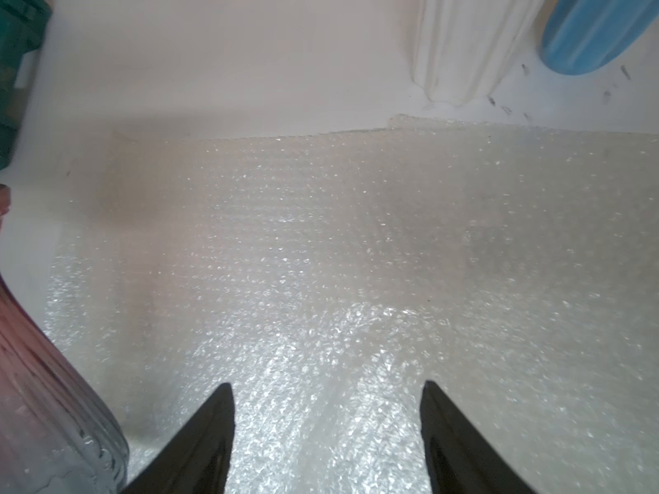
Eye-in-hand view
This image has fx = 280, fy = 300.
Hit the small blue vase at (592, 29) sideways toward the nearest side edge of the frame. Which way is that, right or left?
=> right
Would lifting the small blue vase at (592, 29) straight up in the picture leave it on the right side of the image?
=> yes
